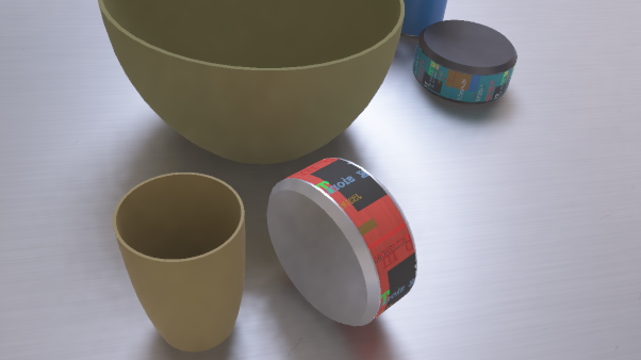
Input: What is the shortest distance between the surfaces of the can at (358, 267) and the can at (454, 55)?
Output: 19cm.
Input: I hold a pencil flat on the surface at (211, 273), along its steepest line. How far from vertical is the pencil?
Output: 1°.
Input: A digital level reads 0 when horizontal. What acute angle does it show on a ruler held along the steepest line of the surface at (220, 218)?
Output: 88°.
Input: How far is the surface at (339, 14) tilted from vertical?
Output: 19°.
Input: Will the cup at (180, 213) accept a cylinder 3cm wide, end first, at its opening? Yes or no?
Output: Yes.
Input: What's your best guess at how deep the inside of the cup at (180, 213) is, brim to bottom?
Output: 7cm.
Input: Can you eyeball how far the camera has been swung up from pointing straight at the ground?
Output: 48°.
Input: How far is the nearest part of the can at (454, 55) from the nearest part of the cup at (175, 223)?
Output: 25cm.
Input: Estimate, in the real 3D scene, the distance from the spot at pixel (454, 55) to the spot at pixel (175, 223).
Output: 28cm.
